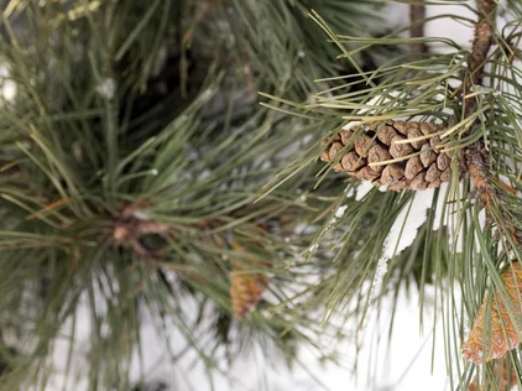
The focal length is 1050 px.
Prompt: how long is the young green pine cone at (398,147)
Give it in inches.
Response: 2.5 inches

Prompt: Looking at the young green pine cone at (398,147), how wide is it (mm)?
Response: 31 millimetres

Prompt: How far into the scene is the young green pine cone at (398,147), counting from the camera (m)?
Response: 0.467 metres

